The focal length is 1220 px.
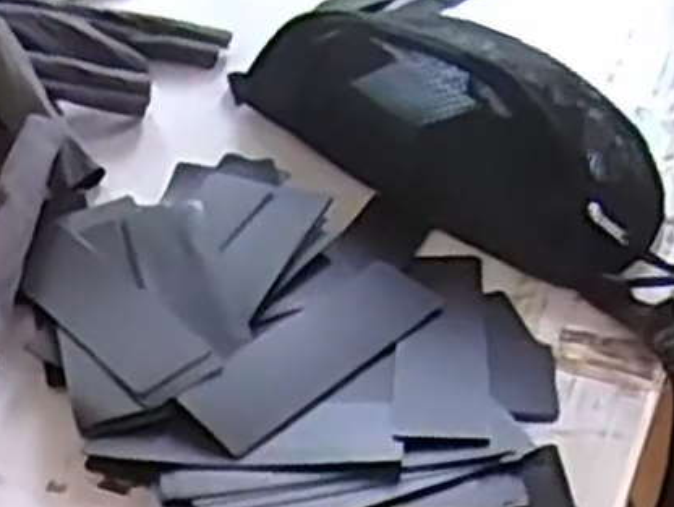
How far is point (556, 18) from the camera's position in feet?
2.830

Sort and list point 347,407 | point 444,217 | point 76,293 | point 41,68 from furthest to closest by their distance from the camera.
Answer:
point 41,68
point 444,217
point 76,293
point 347,407

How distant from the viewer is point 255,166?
74.6 centimetres

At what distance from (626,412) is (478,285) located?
117mm

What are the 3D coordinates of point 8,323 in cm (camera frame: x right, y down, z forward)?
(-17.6, 3.7, 64.7)

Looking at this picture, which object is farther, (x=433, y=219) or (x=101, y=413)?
(x=433, y=219)

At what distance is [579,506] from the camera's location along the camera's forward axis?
1.814 feet

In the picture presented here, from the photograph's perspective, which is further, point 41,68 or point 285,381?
point 41,68

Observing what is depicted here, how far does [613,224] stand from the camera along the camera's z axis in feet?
2.143

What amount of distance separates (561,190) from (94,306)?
0.253m

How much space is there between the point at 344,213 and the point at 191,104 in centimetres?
18.3

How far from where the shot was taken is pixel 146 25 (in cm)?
86.6

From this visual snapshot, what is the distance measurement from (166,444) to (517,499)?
162 millimetres

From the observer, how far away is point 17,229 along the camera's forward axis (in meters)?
0.668

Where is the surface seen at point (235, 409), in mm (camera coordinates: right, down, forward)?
(-48, 74, 581)

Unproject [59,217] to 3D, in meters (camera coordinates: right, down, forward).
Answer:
(-0.162, -0.021, 0.708)

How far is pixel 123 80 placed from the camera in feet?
2.657

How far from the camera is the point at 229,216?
69.9cm

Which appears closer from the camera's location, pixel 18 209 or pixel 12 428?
pixel 12 428

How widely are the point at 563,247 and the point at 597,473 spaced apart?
0.138 m

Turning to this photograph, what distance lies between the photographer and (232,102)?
823mm

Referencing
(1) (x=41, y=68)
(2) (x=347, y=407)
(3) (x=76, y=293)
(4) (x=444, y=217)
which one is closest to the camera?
(2) (x=347, y=407)

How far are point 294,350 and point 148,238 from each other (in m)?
0.120
